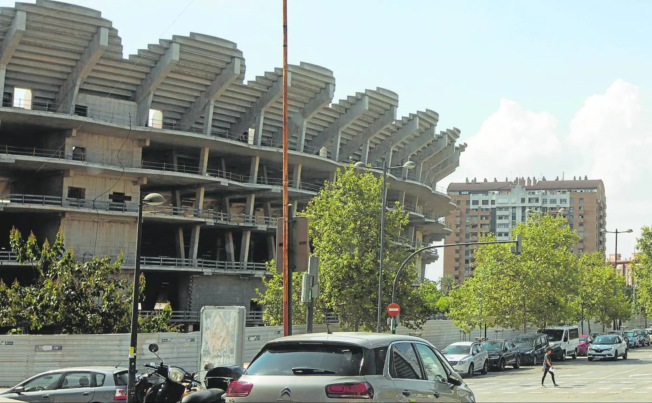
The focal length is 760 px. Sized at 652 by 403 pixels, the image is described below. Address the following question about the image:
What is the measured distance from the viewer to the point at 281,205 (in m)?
69.5

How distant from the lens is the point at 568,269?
5553 cm

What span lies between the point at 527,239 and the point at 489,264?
4.02 m

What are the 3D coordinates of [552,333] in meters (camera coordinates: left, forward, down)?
(-13.81, 46.41, 8.04)

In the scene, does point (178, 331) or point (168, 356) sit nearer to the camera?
point (168, 356)

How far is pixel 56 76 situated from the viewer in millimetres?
52438

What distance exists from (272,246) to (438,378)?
57.9 metres

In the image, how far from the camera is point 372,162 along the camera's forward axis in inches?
2837

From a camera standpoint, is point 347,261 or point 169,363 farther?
point 347,261

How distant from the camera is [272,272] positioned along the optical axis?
155 ft

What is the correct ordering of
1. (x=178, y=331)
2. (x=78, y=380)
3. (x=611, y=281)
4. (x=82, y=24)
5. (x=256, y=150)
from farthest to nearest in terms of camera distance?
(x=611, y=281) → (x=256, y=150) → (x=82, y=24) → (x=178, y=331) → (x=78, y=380)

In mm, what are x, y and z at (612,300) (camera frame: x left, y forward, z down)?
(-28469, 75438, 9786)

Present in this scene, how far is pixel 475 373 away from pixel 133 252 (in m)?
31.4

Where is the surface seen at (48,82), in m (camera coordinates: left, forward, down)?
(19.30, 52.84, -8.26)

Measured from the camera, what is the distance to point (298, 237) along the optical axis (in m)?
16.7

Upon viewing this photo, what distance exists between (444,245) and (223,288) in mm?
31790

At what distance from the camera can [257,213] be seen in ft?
230

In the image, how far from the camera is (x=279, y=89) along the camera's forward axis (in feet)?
191

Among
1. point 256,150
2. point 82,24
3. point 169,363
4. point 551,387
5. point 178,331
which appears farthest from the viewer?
point 256,150

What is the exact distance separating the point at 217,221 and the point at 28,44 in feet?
64.3

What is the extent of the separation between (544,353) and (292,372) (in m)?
38.6

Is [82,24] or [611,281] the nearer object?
[82,24]

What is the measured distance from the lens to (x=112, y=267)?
119 feet
